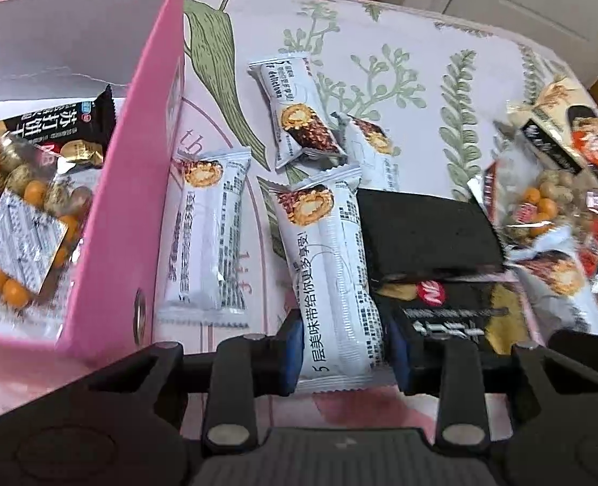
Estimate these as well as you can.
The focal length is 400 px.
Depth-wise, which is further back, the open pink box at (144, 193) or the black cracker pack at (462, 318)?
The black cracker pack.
Quick sanity check: the black box at (424, 231) more than 0.09 m out from the camera? (Y/N)
Y.
Order the white snack bar at (333, 269) and the surface at (454, 406) by distance to the camera: which is closest?
The surface at (454, 406).
